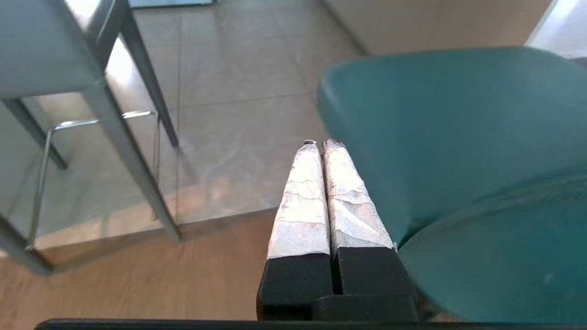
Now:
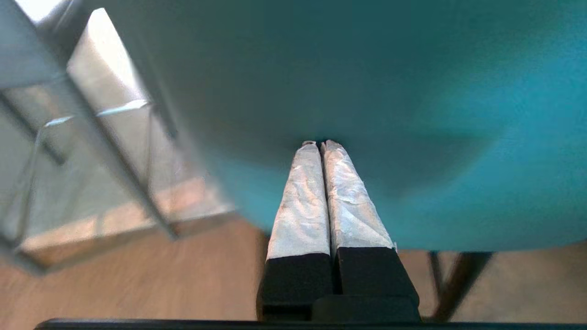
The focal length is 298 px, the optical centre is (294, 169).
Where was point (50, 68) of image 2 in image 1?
[94, 75]
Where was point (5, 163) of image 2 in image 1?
[11, 166]
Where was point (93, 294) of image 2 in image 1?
[100, 294]
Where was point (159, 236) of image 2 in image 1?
[164, 238]
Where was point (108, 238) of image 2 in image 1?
[114, 239]
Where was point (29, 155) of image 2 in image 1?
[35, 158]
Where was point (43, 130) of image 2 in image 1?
[52, 134]
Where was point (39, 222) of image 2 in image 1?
[45, 224]
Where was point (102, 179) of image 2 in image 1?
[106, 183]
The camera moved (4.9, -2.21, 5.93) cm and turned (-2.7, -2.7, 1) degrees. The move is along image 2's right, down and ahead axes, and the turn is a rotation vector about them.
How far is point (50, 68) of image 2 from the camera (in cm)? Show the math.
Same point in image 1: (94, 75)
Lens distortion: small
Without the rotation = (94, 75) rotated by (2.7, 2.7, -1) degrees = (109, 66)
Parallax in x = 109 - 50 = 59 px
Pixels from centre = 109 - 294 = -185 px
Depth = (focal length * move right - pixels from centre * move ahead) / parallax = (298 * 4.9 - (-185) * 5.93) / 59 = (1460.2 - (-1097.05)) / 59 = 2557.25 / 59 = 43.3 cm
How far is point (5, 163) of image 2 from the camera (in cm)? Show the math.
Same point in image 1: (11, 166)
Lens distortion: small
Without the rotation = (11, 166) rotated by (2.7, 2.7, -1) degrees = (36, 157)
Parallax in x = 36 - 5 = 31 px
Pixels from centre = 36 - 294 = -258 px
Depth = (focal length * move right - pixels from centre * move ahead) / parallax = (298 * 4.9 - (-258) * 5.93) / 31 = (1460.2 - (-1529.94)) / 31 = 2990.14 / 31 = 96.5 cm
